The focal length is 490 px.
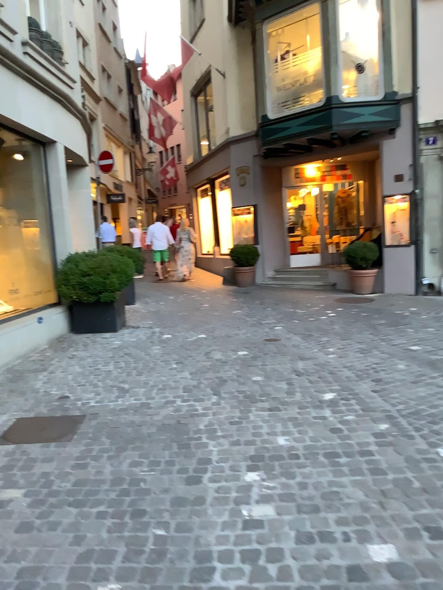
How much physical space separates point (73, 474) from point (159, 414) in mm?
951

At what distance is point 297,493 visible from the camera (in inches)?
96.4

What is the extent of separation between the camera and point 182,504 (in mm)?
2396

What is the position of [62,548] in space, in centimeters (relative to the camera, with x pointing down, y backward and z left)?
(109, -205, 66)

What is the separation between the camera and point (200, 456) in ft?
9.59

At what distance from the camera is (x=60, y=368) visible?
4.88m

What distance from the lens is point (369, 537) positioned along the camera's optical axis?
206 cm

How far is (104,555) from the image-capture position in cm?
199

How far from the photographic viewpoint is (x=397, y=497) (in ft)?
7.78

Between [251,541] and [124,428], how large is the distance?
5.02ft

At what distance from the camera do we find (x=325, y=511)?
7.45ft

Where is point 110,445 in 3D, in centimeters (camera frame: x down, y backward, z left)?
(100, -312, 70)

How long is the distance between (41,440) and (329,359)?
2.91m

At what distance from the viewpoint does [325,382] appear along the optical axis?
424cm

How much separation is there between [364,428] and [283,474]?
83 centimetres

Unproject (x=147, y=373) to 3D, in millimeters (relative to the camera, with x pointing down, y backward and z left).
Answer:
(813, -4691, 697)
